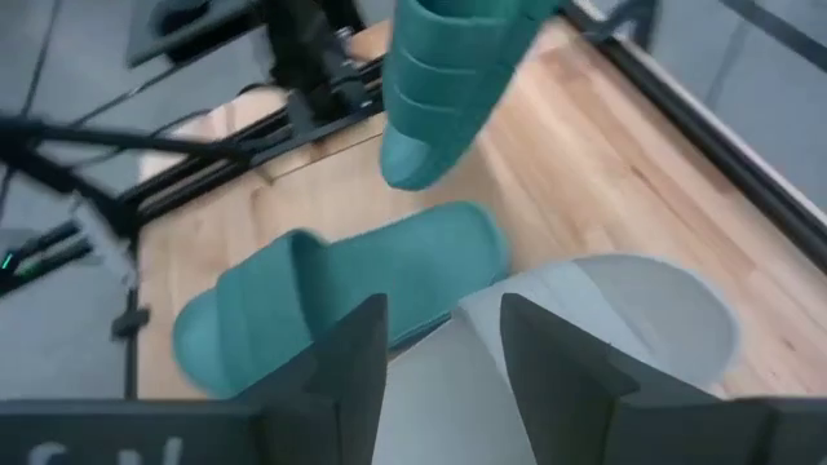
Along the gripper's pointing direction, the teal slide at pixel 429,258 lies ahead of the fingertips by 0.174 m.
